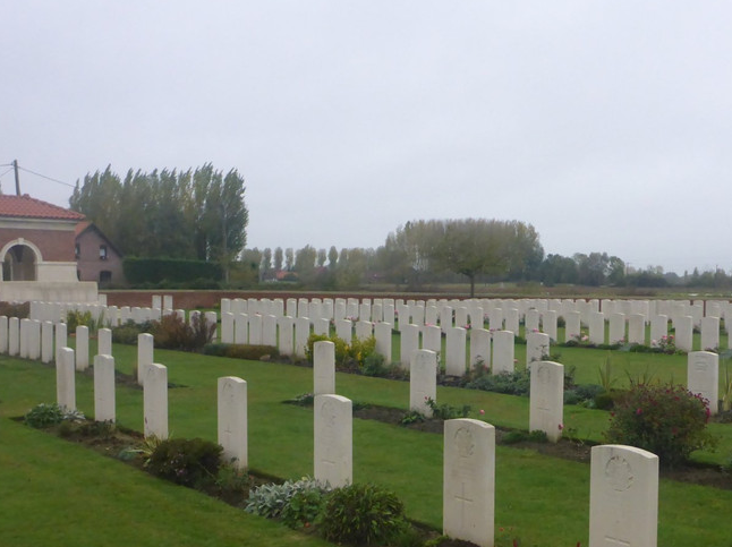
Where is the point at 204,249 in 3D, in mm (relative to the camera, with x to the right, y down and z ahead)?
(-10060, -1429, 60337)

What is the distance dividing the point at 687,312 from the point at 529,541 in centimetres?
2227

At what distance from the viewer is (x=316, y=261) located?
7056 cm

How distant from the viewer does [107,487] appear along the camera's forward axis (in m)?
8.97

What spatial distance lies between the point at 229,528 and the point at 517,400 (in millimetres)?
7466

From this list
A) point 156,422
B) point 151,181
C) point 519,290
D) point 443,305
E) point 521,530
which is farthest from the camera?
point 151,181

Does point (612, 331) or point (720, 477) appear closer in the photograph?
point (720, 477)

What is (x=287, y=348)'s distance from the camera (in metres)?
20.7

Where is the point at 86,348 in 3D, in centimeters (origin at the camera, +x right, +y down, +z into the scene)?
(-513, 140, 1776)

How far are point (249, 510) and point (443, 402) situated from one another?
6.14m

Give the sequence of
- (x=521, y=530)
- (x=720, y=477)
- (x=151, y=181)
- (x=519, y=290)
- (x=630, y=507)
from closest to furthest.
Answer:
(x=630, y=507) < (x=521, y=530) < (x=720, y=477) < (x=519, y=290) < (x=151, y=181)

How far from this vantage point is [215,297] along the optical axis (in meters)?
43.6

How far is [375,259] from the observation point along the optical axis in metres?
63.3

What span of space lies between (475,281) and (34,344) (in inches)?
1569

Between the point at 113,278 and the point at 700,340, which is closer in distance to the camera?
the point at 700,340

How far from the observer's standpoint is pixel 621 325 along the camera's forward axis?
22851 mm

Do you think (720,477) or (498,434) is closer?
(720,477)

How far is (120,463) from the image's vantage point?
32.7 ft

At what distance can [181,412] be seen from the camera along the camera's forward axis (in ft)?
43.5

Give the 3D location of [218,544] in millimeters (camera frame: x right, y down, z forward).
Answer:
(-1118, 2050, 7123)

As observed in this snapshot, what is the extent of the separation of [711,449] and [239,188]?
53160mm

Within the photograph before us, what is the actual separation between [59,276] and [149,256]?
14.6 meters

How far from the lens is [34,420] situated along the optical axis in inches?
488
